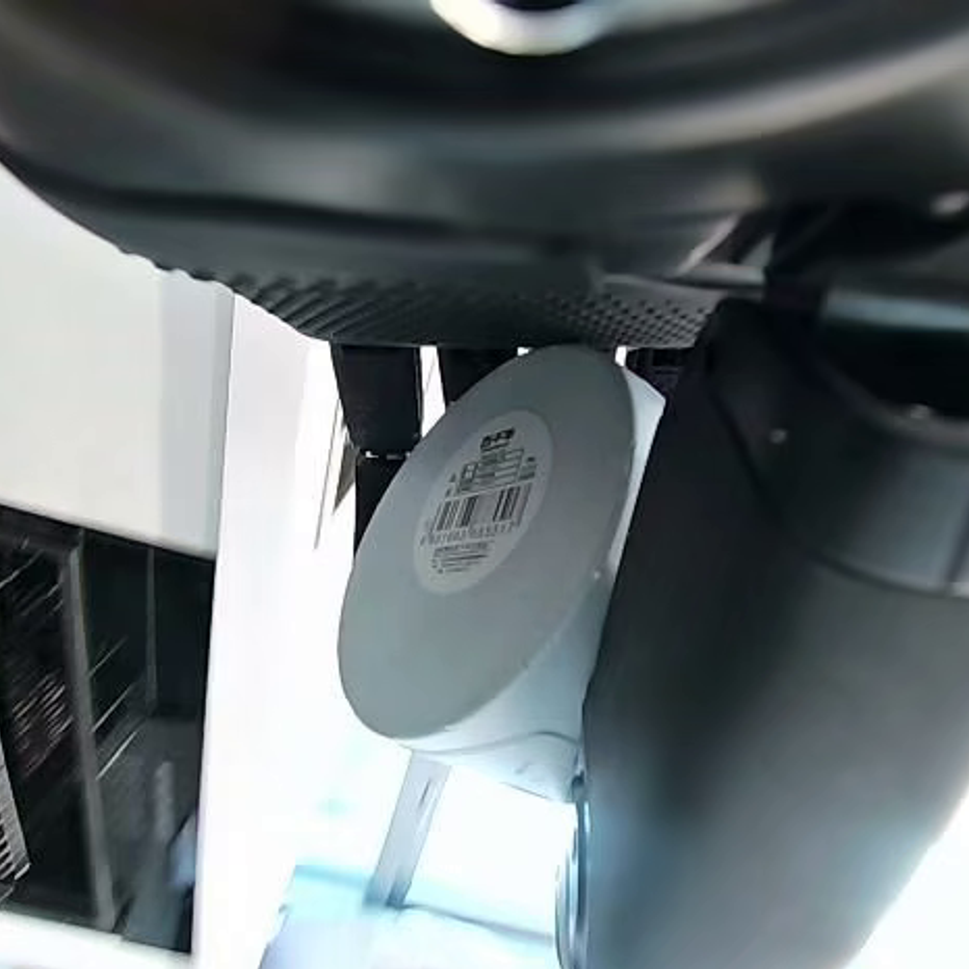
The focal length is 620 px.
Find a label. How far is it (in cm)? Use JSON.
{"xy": [483, 504], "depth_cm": 9.6}
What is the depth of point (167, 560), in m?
0.436
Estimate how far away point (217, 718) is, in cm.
46.7
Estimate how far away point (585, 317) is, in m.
0.095
